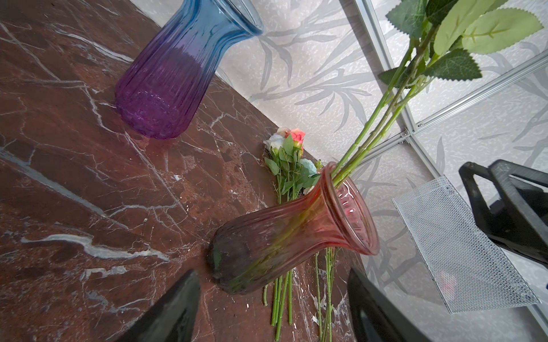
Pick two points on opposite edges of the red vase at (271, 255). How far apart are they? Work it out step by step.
Physical size ≈ 22.2 cm
Opposite edges: (219, 286), (364, 202)
Size in the image = sqrt((364 - 219)^2 + (286 - 202)^2) = 168 px
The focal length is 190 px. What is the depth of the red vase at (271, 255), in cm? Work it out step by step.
Distance = focal length * physical size / size in the image = 190 * 22.2 / 168 = 25.1 cm
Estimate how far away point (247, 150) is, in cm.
49.8
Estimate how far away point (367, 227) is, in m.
0.23
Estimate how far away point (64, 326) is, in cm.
16.5
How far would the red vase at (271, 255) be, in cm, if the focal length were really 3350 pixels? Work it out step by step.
Distance = focal length * physical size / size in the image = 3350 * 22.2 / 168 = 442.7 cm
